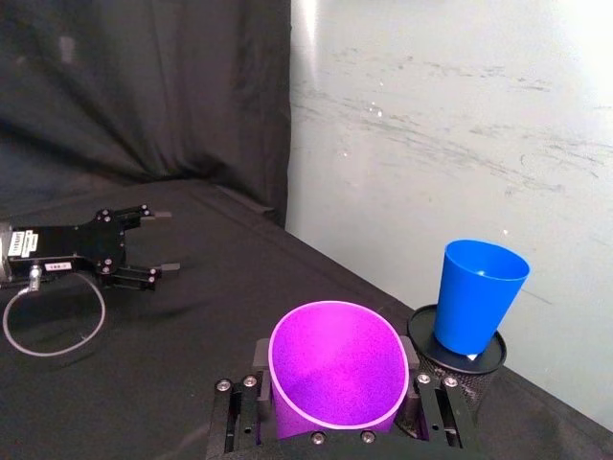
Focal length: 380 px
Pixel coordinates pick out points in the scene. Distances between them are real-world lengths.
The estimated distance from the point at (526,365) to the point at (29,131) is 98.0cm.
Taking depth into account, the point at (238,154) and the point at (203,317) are 45.4cm apart.
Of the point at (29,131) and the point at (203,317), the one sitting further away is the point at (29,131).
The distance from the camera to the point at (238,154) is 82.8cm.
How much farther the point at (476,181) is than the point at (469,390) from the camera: 36.1cm.
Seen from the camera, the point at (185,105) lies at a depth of 75.6cm.
